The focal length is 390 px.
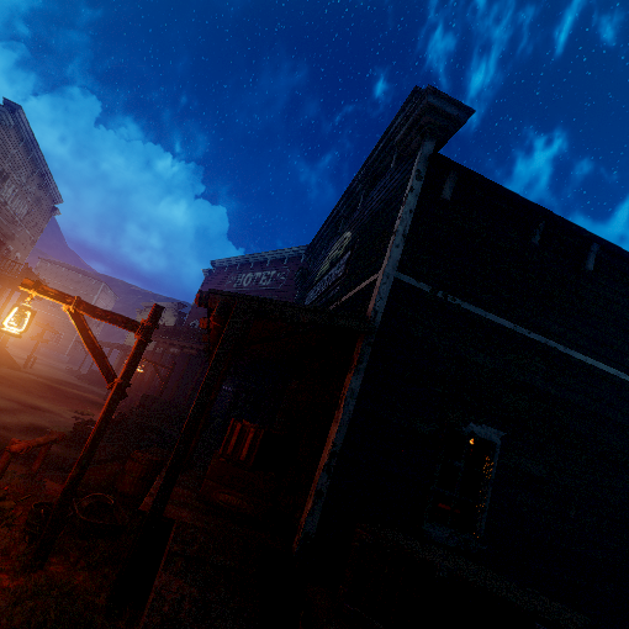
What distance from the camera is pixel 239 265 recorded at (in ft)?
100

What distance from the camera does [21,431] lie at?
1052cm

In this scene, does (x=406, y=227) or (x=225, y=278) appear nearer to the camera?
(x=406, y=227)

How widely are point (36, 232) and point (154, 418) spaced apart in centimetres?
2279

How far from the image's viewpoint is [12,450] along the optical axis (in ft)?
19.0

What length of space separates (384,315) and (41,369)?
111 feet

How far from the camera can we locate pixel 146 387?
1024 inches

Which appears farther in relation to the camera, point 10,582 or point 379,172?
point 379,172

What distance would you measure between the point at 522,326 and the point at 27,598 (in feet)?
23.7

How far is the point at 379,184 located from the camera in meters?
8.94

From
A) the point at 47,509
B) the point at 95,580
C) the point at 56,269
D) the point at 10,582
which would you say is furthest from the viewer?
the point at 56,269

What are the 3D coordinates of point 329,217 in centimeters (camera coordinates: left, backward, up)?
(-49, -1270, 313)

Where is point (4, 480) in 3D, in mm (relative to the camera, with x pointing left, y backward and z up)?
(5169, -6603, -2753)

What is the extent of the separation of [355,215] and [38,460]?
863cm

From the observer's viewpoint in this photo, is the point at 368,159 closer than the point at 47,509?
No

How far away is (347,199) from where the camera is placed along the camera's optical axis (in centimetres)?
1108

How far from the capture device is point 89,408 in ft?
62.2

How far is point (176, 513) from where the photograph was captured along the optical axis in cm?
490

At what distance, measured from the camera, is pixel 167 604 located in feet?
12.0

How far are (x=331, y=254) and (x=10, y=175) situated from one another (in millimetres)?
22875

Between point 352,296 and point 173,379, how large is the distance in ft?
85.2

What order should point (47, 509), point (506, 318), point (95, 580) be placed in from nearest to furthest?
point (95, 580) → point (47, 509) → point (506, 318)

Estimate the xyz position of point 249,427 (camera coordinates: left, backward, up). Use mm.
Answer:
(1045, -6348, -1805)
